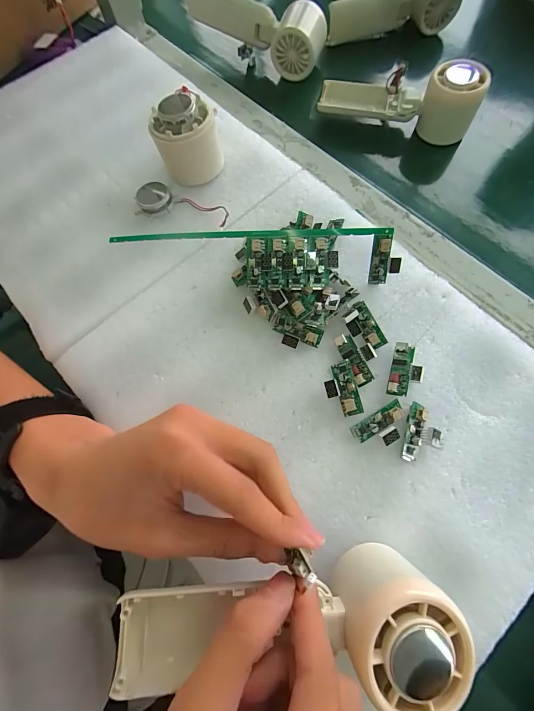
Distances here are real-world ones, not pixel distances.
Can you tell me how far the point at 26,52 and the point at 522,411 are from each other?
666 millimetres

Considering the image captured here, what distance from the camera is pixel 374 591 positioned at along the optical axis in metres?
0.160

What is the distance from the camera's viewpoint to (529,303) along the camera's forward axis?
0.278 meters

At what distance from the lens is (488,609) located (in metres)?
0.197

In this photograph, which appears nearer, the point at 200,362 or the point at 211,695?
the point at 211,695

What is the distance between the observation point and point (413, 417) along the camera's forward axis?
0.225 metres

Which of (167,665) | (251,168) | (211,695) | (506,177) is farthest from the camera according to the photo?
(506,177)

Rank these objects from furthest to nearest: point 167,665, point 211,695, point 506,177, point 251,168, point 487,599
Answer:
point 506,177 > point 251,168 > point 487,599 > point 167,665 > point 211,695

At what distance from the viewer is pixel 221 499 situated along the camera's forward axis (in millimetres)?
159

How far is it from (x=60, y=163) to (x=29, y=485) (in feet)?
1.037

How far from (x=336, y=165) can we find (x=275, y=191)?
0.098m

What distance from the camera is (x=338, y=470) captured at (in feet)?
0.728

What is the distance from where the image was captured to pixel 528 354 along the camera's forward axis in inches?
9.34

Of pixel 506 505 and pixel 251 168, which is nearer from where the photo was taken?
pixel 506 505

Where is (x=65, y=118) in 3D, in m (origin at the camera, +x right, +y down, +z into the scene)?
(-0.221, -0.262, 0.353)

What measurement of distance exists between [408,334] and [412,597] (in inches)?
6.42

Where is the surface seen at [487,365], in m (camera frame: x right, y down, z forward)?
(0.164, 0.007, 0.238)

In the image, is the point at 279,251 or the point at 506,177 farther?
the point at 506,177

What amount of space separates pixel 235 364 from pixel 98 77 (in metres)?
0.392

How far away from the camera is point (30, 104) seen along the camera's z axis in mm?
366

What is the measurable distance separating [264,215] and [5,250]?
0.243 metres

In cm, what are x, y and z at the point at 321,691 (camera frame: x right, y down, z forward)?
(2.1, 12.7, 12.8)

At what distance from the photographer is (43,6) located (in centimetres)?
40.9
